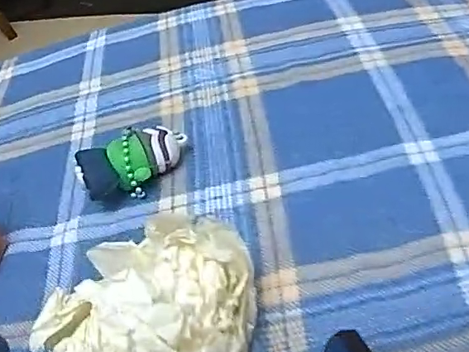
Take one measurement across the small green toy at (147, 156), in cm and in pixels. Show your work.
True size ≈ 4.7 cm
Edge pixels: (85, 185), (187, 139)
Size in pixels = √((187 - 85)² + (185 - 139)²) = 112 px
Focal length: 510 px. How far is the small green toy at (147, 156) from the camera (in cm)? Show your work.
Depth = focal length × true size / size in pixels = 510 × 4.7 / 112 = 21.4 cm
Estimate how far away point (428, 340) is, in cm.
13.6
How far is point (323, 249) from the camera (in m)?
0.170
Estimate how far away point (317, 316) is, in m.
0.154
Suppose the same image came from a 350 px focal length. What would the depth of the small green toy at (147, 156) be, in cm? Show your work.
Depth = focal length × true size / size in pixels = 350 × 4.7 / 112 = 14.7 cm
